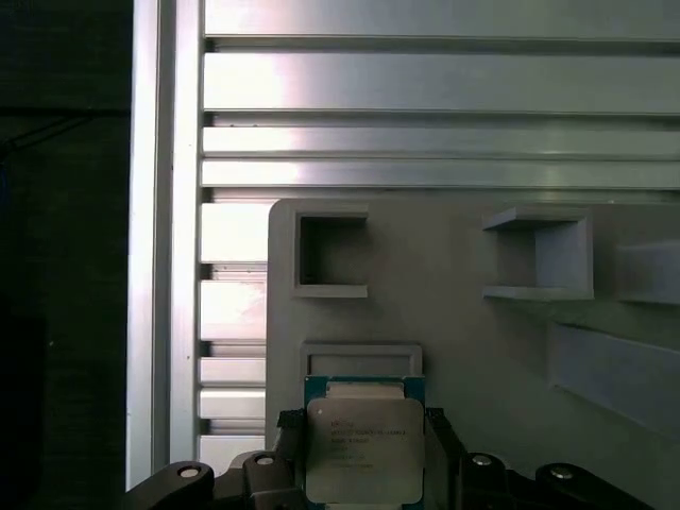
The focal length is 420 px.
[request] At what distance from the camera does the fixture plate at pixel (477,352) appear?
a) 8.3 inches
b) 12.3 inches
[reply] a
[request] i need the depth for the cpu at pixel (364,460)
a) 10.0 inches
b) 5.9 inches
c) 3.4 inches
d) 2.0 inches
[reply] b
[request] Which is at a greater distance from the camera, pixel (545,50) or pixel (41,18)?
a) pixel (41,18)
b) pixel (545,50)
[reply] a
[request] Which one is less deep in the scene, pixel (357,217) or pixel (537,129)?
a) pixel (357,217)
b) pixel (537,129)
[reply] a
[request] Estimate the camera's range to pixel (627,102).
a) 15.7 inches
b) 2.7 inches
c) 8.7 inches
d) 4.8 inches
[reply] c
